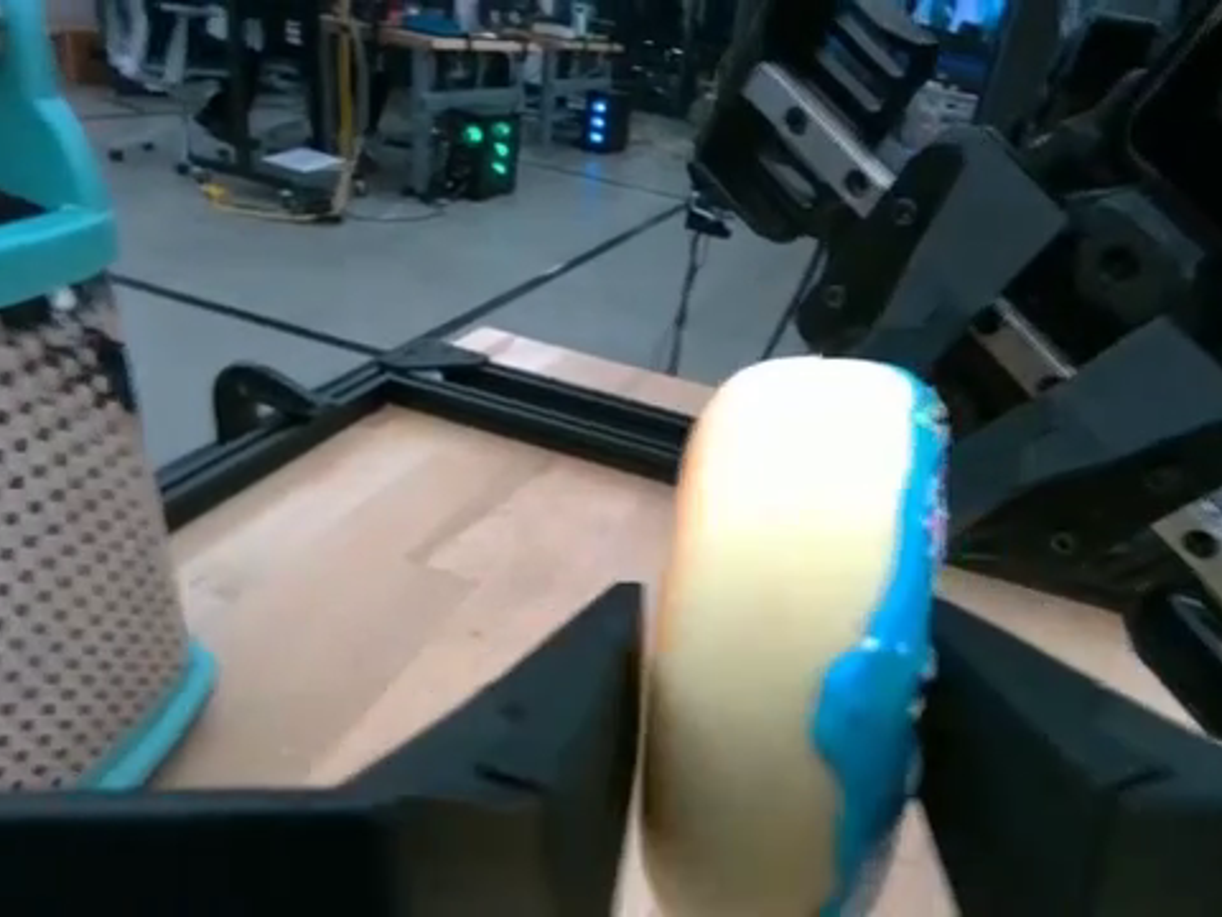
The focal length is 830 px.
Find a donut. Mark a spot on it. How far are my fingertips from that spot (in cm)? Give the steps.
Where the fingertips would meet: at (760, 611), depth ≈ 11.0 cm
Donut: at (793, 612), depth ≈ 8.0 cm
Forward = object depth − fingertip depth = 8.0 − 11.0 = -3.0 cm
Right of the fingertips ≈ 0.0 cm
Down from the fingertips ≈ -0.5 cm
Total distance = √(forward² + right² + down²) = √((-3.0)² + 0.0² + (-0.5)²) = 3.0 cm
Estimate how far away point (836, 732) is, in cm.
7.8
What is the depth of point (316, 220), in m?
3.85
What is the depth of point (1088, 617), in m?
0.49
